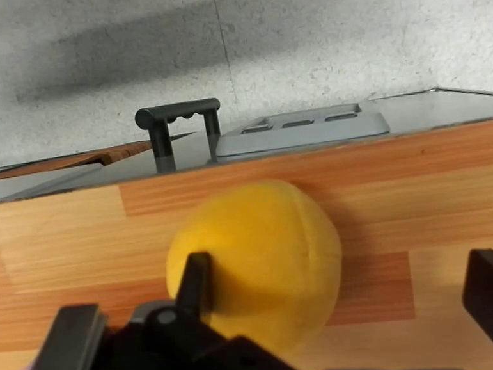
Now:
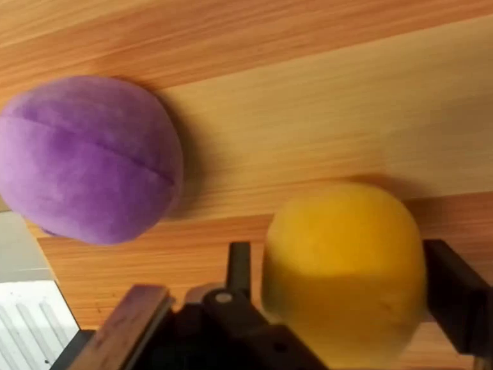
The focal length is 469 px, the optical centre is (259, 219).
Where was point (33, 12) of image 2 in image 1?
[53, 273]
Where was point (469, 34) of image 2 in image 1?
[397, 330]
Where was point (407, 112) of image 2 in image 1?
out of view
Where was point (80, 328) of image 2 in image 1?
out of view
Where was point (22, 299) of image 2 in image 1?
out of view
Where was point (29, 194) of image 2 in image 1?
out of view
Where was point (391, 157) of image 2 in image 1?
out of view
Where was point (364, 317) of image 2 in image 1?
out of view
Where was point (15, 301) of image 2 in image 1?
out of view
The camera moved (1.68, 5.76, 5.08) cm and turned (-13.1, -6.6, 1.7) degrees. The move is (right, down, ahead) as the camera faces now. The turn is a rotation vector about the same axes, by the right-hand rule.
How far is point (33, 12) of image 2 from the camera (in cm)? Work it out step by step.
In image 1: (53, 273)
Lens distortion: small
With the camera's turn undone = (53, 273) rotated by (13.1, 6.6, -1.7) degrees = (115, 170)
Parallax in y = 170 - 12 = 158 px
Pixels from centre = 170 - 219 = -49 px
Depth = (focal length × move down - pixels from centre × move ahead) / parallax = (469 × 5.76 - (-49) × 5.08) / 158 = (2701.44 - (-248.92)) / 158 = 2950.36 / 158 = 18.7 cm
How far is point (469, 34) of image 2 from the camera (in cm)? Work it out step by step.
In image 1: (397, 330)
Lens distortion: small
With the camera's turn undone = (397, 330) rotated by (13.1, 6.6, -1.7) degrees = (455, 218)
Parallax in y = 218 - 34 = 184 px
Pixels from centre = 218 - 219 = -1 px
Depth = (focal length × move down - pixels from centre × move ahead) / parallax = (469 × 5.76 - (-1) × 5.08) / 184 = (2701.44 - (-5.08)) / 184 = 2706.52 / 184 = 14.7 cm
